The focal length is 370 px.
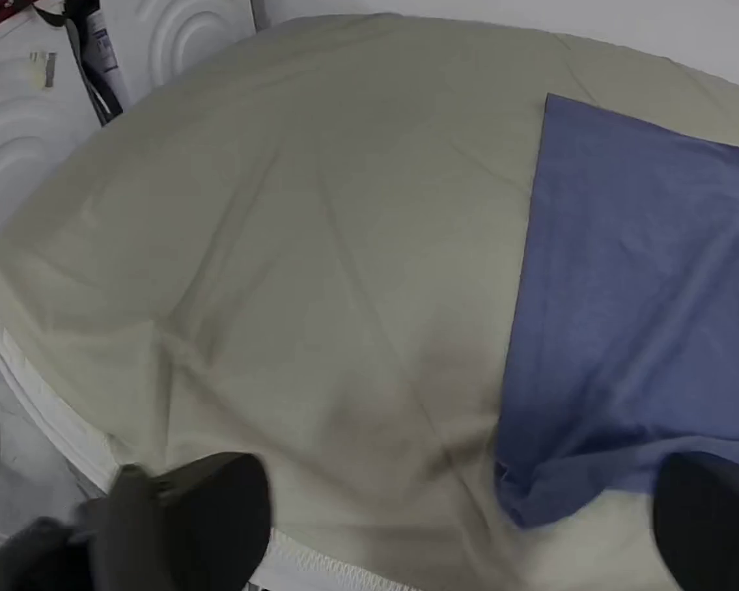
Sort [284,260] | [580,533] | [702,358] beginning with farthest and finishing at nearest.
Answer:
[284,260], [702,358], [580,533]

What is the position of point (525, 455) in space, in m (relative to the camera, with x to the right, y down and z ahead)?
(0.081, 0.090, 0.178)

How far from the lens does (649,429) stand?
0.165 metres

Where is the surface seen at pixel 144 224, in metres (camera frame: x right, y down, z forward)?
(-0.247, -0.071, 0.357)

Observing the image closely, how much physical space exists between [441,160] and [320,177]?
12.2cm

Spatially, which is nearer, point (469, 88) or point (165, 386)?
point (165, 386)

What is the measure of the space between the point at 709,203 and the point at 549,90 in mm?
292

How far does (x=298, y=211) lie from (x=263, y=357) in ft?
0.469

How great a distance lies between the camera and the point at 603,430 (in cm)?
17.3

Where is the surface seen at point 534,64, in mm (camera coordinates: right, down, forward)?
(268, -410, 519)

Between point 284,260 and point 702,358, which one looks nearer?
point 702,358

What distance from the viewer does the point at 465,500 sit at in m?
0.173

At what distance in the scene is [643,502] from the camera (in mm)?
147

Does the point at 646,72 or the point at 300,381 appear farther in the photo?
the point at 646,72

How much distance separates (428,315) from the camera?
244 mm

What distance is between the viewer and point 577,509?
152 mm

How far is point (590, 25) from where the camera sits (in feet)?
2.407

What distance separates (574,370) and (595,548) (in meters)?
0.110

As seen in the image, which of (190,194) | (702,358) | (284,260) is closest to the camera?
(702,358)

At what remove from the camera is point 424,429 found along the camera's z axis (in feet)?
0.654

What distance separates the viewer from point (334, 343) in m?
0.242

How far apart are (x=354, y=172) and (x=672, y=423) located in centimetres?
33.9

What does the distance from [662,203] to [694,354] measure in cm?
17.4
